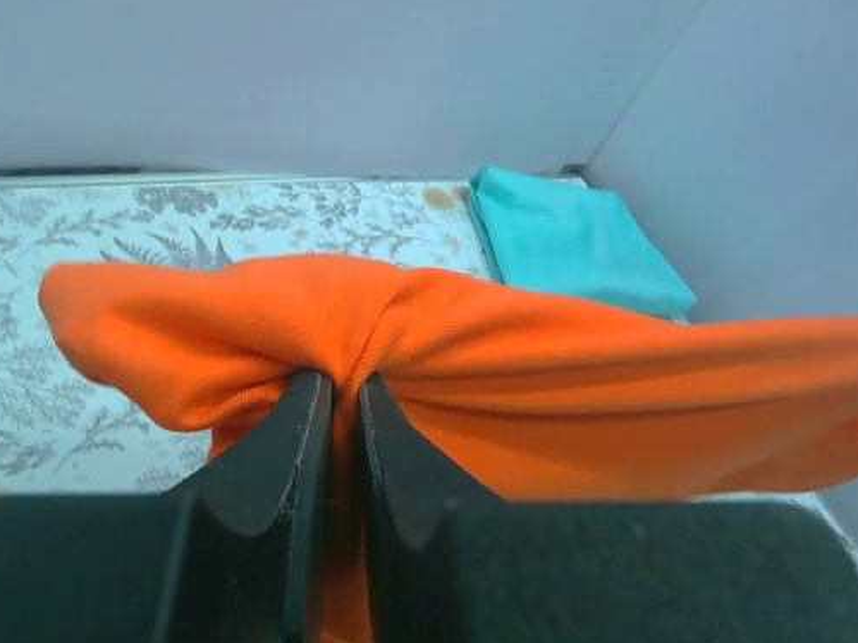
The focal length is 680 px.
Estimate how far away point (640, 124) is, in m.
0.871
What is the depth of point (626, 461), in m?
0.160
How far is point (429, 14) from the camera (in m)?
0.660
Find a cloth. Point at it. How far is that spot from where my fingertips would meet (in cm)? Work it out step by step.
Where the fingertips would meet: at (341, 380), depth ≈ 14.9 cm
Cloth: at (554, 236), depth ≈ 76.4 cm
Ahead = object depth − fingertip depth = 76.4 − 14.9 = 61.5 cm
Right of the fingertips ≈ 23.6 cm
Down from the fingertips ≈ -8.9 cm
Straight-line distance = √(ahead² + right² + down²) = √(61.5² + 23.6² + (-8.9)²) = 66.5 cm
